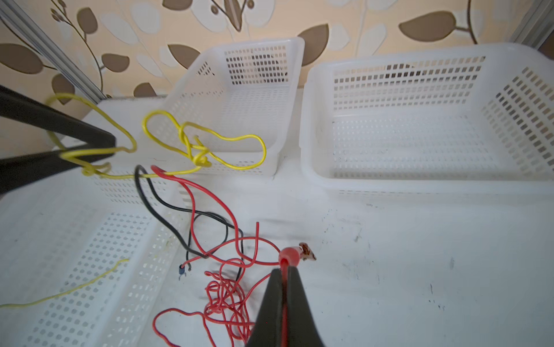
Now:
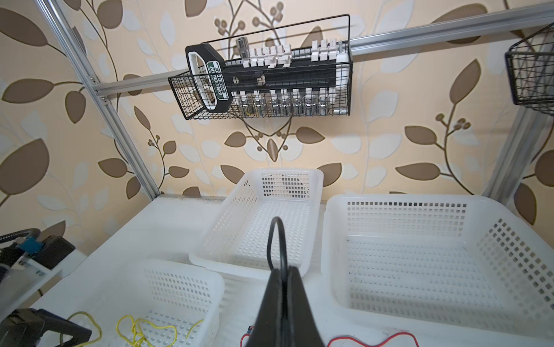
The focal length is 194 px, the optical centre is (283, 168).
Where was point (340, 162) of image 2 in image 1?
[327, 22]
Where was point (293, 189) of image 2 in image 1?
[268, 71]
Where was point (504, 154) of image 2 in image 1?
out of view
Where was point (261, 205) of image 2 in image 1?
[230, 96]
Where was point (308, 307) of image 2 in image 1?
on the gripper
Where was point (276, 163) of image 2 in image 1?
[241, 34]
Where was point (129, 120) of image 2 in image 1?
out of view
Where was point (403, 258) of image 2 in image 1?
[395, 133]
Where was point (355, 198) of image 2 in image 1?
[345, 64]
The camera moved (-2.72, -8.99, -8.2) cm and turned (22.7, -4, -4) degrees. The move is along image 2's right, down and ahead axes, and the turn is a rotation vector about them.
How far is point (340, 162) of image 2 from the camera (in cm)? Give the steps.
Match in image 1: (327, 22)
Lens distortion: small, but non-square pixels can throw off triangulation
Depth ≈ 58.8 cm
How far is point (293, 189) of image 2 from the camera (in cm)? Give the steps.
Match in image 1: (268, 71)
Lens distortion: small, but non-square pixels can throw off triangulation
Depth ≈ 65.1 cm
